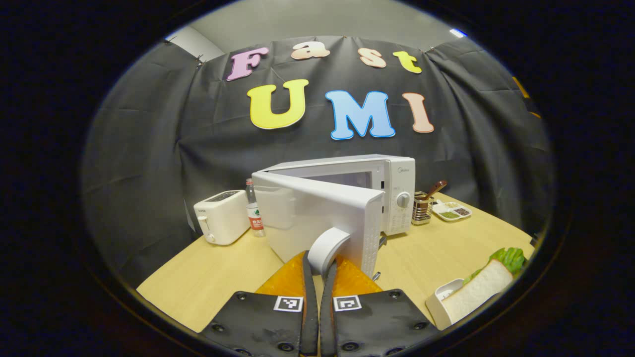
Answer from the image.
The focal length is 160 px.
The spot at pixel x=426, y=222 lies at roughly 484 mm from the camera.
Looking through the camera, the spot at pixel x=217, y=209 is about 444 mm away.
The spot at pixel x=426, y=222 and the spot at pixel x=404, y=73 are 1074 mm apart.
